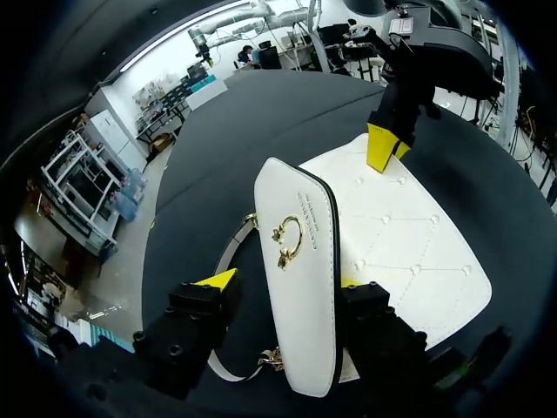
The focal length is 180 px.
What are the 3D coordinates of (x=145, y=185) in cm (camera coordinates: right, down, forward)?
(-262.0, -42.5, 294.5)

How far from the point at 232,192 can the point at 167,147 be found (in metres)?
4.952

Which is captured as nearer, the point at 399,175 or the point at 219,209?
the point at 399,175

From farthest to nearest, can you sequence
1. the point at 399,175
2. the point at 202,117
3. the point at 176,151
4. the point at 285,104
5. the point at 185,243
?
the point at 202,117
the point at 176,151
the point at 285,104
the point at 185,243
the point at 399,175

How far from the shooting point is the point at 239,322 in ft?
0.536

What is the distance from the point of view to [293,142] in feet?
1.072

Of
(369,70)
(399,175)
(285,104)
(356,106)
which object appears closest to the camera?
(399,175)

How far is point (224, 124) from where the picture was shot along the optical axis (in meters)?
0.563

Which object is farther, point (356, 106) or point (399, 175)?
point (356, 106)

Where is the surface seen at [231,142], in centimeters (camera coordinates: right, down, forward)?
(-11.9, -16.3, 43.3)

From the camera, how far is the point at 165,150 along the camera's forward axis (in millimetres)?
3941

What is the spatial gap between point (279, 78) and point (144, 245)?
2200 millimetres

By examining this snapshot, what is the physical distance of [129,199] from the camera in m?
2.281

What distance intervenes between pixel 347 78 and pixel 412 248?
2.044 feet

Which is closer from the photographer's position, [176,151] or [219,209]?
[219,209]

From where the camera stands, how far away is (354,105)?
0.346 m

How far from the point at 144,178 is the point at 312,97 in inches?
151.90

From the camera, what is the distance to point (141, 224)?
6.888 feet

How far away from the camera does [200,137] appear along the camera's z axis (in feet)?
1.891

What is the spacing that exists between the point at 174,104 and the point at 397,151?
5.236 meters

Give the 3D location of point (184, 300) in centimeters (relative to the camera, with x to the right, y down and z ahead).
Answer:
(-4.5, 4.4, 7.1)

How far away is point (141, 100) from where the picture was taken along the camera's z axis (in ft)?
10.825

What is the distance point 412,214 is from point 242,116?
56.6 centimetres
